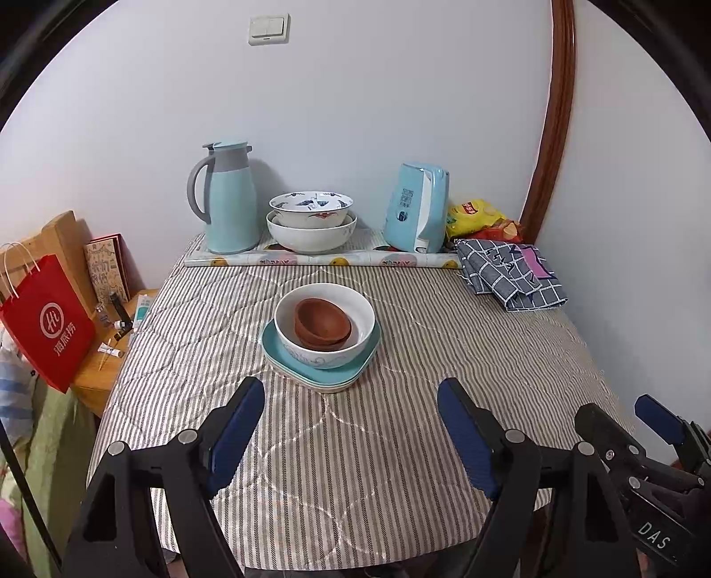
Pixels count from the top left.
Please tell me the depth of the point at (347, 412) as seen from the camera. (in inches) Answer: 12.3 inches
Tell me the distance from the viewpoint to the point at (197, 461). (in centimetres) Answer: 6.5 centimetres
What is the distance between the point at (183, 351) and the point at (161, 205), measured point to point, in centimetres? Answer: 48.1 centimetres
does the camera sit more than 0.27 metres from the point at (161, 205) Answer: yes
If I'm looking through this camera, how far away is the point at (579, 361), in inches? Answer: 15.9 inches
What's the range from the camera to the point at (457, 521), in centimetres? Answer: 21.3 centimetres
